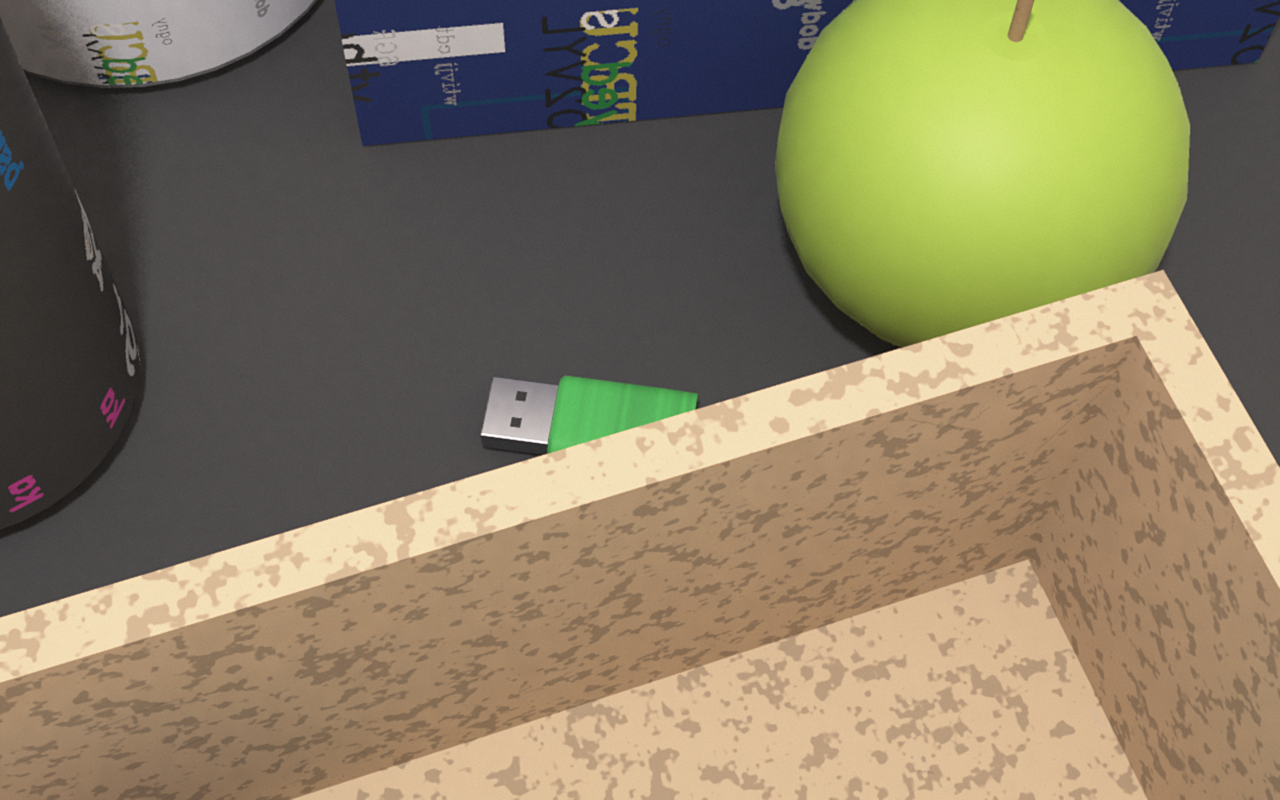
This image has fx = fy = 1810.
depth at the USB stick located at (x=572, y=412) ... 31.2 centimeters
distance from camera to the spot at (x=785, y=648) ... 29.6 centimeters
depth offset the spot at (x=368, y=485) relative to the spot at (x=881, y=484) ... 5.7 centimeters
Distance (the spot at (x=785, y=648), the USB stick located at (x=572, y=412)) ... 5.5 centimeters
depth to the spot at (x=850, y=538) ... 26.9 centimeters
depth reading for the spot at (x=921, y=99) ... 28.0 centimeters
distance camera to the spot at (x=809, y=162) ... 29.4 centimeters
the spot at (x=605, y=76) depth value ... 34.0 centimeters
